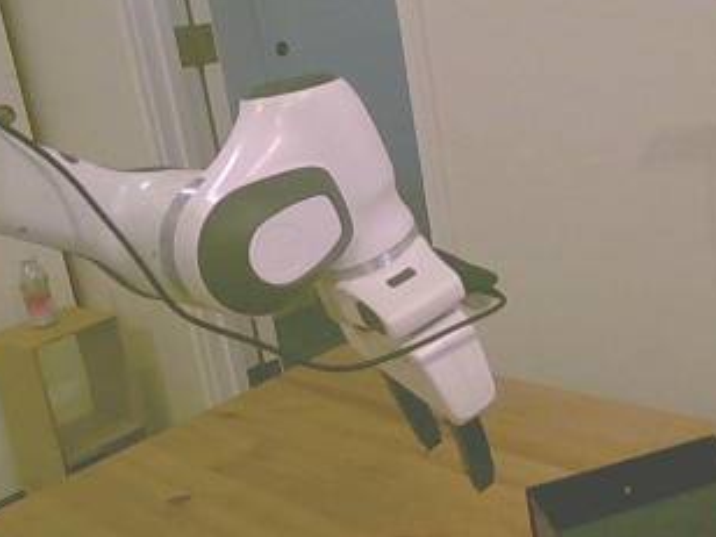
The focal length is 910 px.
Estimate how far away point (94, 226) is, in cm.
61.5
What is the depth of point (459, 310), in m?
0.645
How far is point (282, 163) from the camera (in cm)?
59.2
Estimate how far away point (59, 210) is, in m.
0.593
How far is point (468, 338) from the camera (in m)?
0.639
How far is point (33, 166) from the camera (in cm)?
57.6
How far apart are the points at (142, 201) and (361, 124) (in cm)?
15.8
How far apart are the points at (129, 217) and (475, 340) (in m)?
0.253
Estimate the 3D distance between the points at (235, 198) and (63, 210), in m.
0.125
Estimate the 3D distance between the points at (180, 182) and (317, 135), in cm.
10.0
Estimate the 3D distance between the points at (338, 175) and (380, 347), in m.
0.168
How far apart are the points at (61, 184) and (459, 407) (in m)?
0.303
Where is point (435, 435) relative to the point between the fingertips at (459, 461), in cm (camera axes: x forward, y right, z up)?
3.1, -2.2, 1.5
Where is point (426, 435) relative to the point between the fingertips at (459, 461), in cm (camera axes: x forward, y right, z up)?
2.6, -2.9, 1.6
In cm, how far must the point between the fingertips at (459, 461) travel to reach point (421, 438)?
4.3
